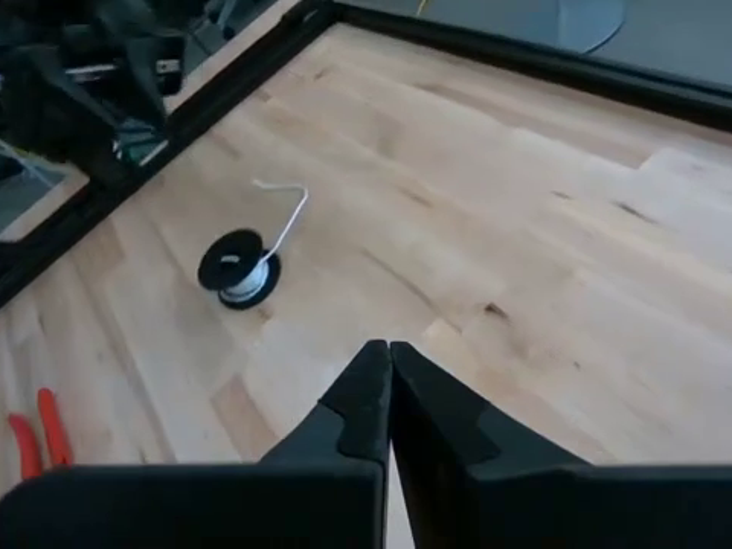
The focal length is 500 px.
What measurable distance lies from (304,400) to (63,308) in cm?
36.4

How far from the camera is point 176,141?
0.646m

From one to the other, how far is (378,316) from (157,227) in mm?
331

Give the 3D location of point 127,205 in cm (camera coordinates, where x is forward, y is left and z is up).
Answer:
(62.7, 31.2, 9.1)

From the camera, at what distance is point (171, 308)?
479mm

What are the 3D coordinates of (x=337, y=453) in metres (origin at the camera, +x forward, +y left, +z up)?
(0.060, 0.004, -0.022)

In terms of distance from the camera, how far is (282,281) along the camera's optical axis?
1.443ft

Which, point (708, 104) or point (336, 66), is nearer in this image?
point (708, 104)

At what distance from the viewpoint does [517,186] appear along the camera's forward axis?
0.401 meters

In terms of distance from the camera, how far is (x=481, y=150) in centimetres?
43.8

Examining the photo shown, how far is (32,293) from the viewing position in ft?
1.957

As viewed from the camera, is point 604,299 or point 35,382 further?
point 35,382

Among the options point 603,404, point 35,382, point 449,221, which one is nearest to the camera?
point 603,404

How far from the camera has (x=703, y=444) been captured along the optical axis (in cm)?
25.9

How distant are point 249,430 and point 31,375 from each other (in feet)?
0.996

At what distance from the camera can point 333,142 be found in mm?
530

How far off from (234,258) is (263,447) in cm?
16.6
